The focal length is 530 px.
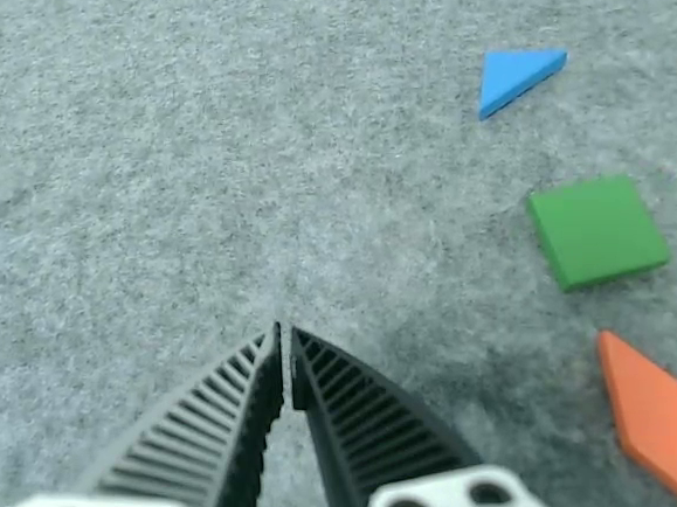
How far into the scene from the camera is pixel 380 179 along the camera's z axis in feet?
0.733

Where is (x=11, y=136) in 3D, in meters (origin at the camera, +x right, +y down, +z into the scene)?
(-0.176, -0.063, 0.284)

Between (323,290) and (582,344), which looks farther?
(323,290)

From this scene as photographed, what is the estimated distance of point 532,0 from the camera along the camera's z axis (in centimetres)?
26.2

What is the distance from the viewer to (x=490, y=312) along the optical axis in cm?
18.5

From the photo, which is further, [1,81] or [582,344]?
[1,81]

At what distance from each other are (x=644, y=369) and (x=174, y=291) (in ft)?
0.550

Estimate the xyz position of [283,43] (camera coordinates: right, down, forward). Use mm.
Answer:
(-29, -111, 279)

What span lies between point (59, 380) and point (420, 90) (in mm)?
196

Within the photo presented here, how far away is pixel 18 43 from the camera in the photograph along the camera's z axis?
0.326 m

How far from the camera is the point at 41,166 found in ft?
0.875

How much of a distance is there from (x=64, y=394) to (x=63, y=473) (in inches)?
1.15

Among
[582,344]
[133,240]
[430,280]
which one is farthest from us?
[133,240]

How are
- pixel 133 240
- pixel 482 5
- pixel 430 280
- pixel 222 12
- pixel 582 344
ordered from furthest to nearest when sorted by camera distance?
1. pixel 222 12
2. pixel 482 5
3. pixel 133 240
4. pixel 430 280
5. pixel 582 344

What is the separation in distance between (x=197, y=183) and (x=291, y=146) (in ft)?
0.152

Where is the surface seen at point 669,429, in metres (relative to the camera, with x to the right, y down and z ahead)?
(0.093, 0.049, 0.149)

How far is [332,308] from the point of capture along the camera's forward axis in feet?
0.648

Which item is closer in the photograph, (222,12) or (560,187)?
(560,187)

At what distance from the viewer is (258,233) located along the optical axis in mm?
220

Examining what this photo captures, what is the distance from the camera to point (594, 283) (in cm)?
18.0

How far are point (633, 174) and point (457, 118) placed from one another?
7.3 centimetres

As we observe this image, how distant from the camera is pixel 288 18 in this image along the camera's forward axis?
289 millimetres

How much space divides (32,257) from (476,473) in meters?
0.225
